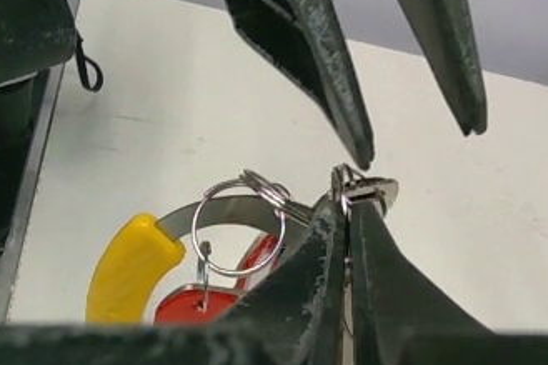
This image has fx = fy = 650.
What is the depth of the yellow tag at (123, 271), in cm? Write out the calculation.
Actual span ≈ 1.6 cm
Edge pixels: (102, 257), (153, 290)
Span in pixels = √((153 − 102)² + (290 − 257)²) = 61 px
Depth = focal length × actual span ÷ span in pixels = 650 × 1.6 ÷ 61 = 17.0 cm
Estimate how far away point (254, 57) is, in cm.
69.9
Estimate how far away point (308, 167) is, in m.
0.605
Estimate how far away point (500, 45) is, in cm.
92.7
